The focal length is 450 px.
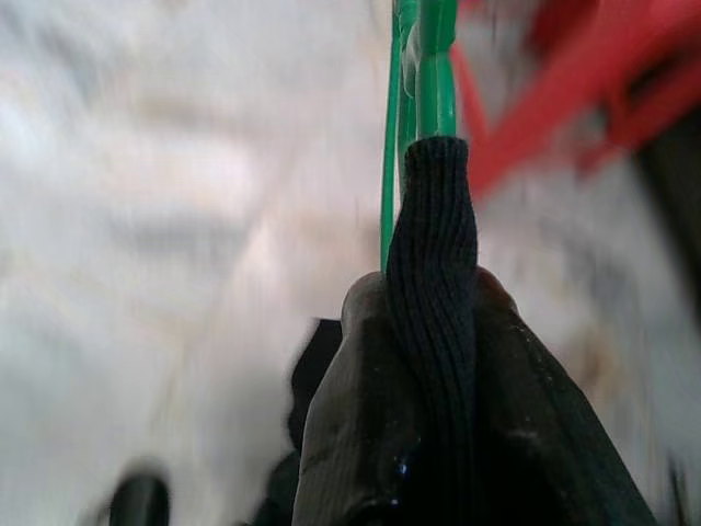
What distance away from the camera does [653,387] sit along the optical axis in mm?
854

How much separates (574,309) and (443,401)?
35.53 inches

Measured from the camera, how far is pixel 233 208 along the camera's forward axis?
2.304 ft

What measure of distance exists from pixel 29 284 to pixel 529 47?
1002 mm

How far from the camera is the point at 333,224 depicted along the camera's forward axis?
2.447 feet

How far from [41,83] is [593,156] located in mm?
991

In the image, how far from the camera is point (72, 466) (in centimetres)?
56.7

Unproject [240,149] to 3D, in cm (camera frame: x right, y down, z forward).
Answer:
(-18.3, -17.6, 72.7)

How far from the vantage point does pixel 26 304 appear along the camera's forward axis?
1.951 feet

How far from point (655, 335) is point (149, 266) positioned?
0.950 meters

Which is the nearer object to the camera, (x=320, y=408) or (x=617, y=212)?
(x=320, y=408)

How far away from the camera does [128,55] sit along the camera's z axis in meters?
0.712

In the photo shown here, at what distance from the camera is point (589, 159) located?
907mm

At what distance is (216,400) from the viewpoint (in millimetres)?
632

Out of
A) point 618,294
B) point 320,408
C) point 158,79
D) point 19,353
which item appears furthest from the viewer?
point 618,294

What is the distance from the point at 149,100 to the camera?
2.307 feet

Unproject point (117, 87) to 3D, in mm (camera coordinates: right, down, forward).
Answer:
(-369, -267, 694)

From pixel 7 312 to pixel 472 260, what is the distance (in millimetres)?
711

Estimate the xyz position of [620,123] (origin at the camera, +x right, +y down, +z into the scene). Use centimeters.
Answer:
(50.2, -24.8, 82.1)

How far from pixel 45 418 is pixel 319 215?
47.6 centimetres

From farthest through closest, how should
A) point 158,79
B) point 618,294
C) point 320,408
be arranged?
point 618,294
point 158,79
point 320,408

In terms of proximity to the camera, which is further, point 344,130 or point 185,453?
point 344,130

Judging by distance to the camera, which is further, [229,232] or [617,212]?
[617,212]
